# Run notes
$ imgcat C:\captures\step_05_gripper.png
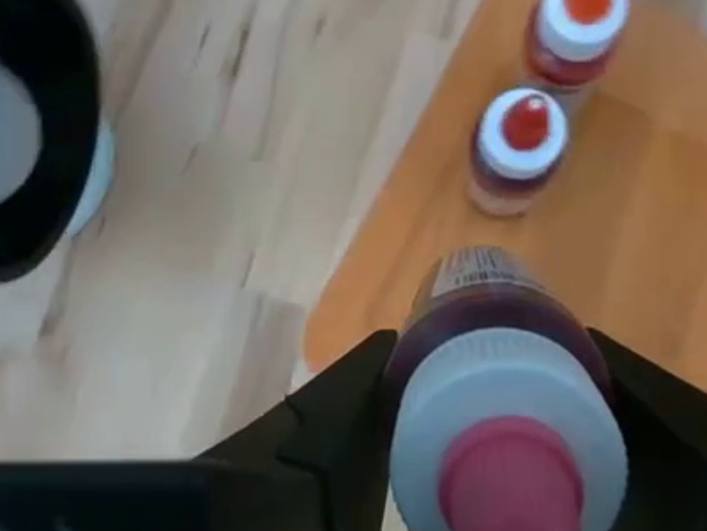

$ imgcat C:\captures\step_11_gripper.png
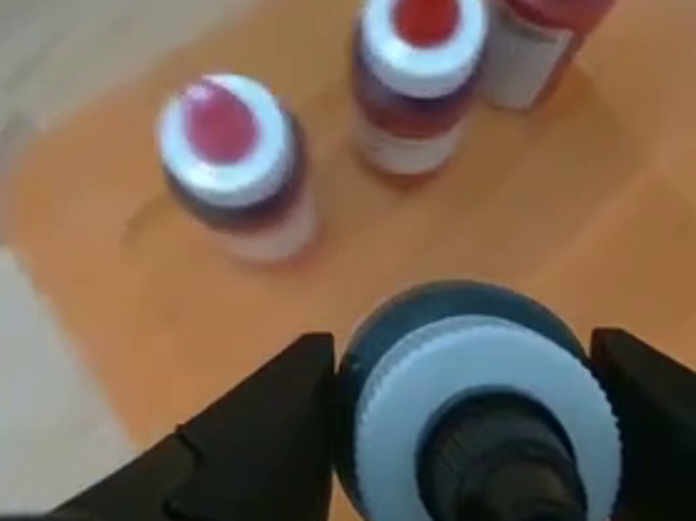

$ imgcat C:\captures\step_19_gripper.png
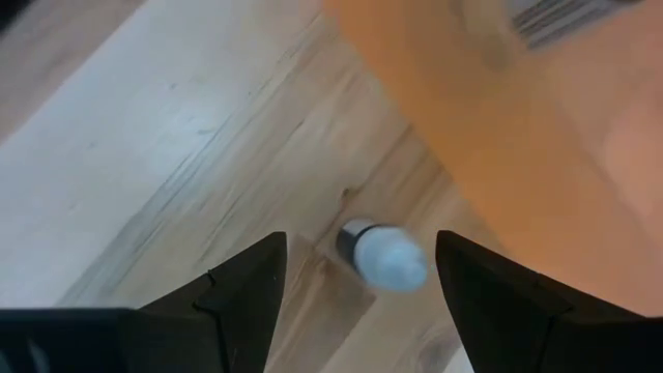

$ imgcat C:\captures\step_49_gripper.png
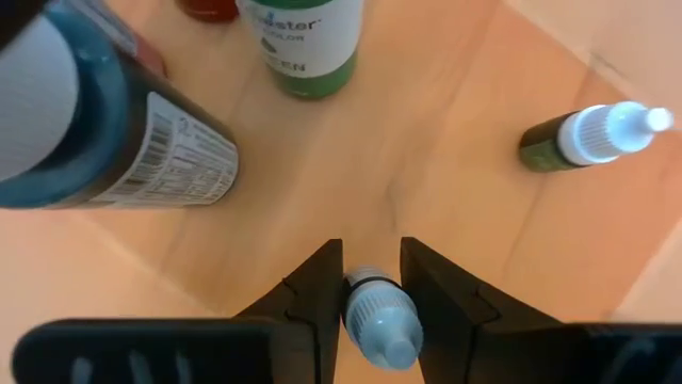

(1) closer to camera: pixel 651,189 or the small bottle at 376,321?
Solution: The small bottle at 376,321.
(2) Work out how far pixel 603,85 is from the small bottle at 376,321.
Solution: 15.3cm.
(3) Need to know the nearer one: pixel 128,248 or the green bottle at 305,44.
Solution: The green bottle at 305,44.
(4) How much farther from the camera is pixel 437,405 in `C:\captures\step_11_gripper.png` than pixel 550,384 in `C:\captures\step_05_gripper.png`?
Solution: 2.1cm.
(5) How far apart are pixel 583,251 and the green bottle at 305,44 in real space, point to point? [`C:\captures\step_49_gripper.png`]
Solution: 14.3cm.
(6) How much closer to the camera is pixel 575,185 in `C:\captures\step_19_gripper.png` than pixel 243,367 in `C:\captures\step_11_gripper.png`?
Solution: 10.5cm.
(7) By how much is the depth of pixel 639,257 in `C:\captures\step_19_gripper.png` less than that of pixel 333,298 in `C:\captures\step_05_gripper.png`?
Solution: 11.7cm.
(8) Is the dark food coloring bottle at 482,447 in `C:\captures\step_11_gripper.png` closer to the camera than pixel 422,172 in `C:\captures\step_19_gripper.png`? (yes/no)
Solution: Yes.
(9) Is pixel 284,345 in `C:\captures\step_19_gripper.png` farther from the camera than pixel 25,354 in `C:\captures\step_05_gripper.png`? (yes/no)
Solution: No.
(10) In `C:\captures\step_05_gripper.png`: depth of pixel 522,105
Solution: 17.3cm.
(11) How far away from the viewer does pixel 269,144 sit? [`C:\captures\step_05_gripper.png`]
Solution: 29.9cm.
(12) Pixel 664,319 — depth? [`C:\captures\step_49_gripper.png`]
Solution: 15.0cm.
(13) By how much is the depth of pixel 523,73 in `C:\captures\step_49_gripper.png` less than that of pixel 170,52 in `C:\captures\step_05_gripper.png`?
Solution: 16.4cm.
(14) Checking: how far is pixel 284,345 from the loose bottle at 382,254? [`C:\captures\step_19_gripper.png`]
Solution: 6.3cm.
